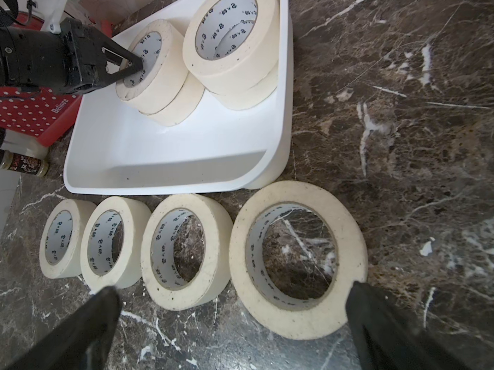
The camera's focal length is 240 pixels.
Prompt: If a perception system reported the art tape roll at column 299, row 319's side relative to the gripper in the camera view with left and right swapped by a bug, which side would it report, left or right?
Response: left

Prompt: When laying out callouts, which side of the art tape roll, left or right, is farther from the gripper?
Response: right

